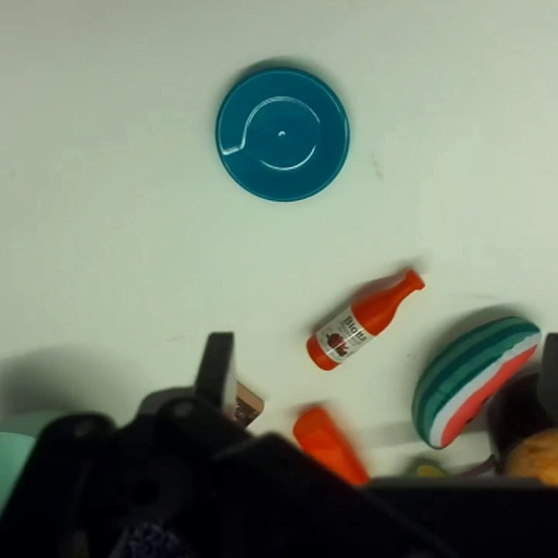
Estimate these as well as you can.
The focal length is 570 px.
Please compute the straight-line distance between the blue disc @ (283, 135) and the red bottle @ (363, 322). Answer in cm.
=> ~15.8 centimetres
will need to grip the red bottle @ (363, 322), how wide is it
Answer in cm.
=> ~3.4 centimetres
How much jaw opening does the watermelon slice @ (471, 380) require in cm?
=> ~5.2 centimetres
Give me the range from the camera to the watermelon slice @ (471, 380). Answer in cm.
=> ~45.0 centimetres
Next: overall length of the watermelon slice @ (471, 380). Answer in cm.
=> ~12.6 centimetres
